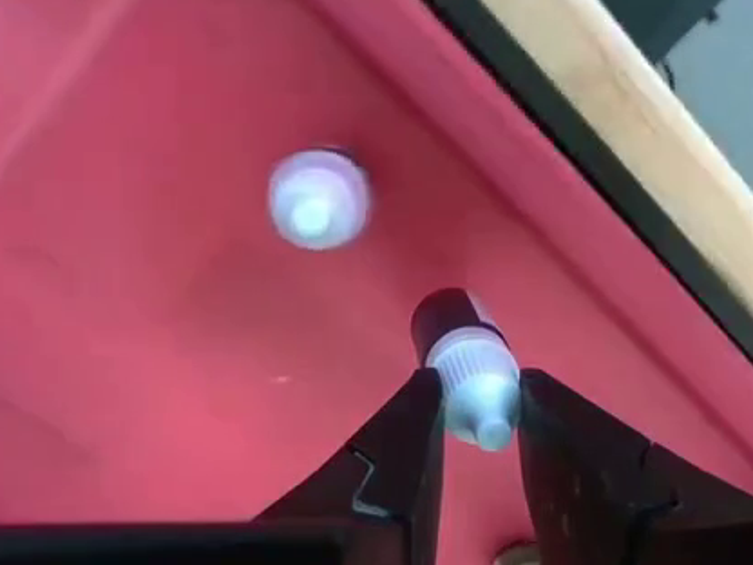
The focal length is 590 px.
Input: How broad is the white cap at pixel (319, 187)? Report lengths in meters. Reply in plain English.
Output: The estimated width of the white cap at pixel (319, 187) is 0.017 m.
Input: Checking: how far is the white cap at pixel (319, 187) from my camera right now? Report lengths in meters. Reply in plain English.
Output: Measured from the camera, the white cap at pixel (319, 187) is 0.098 m away.
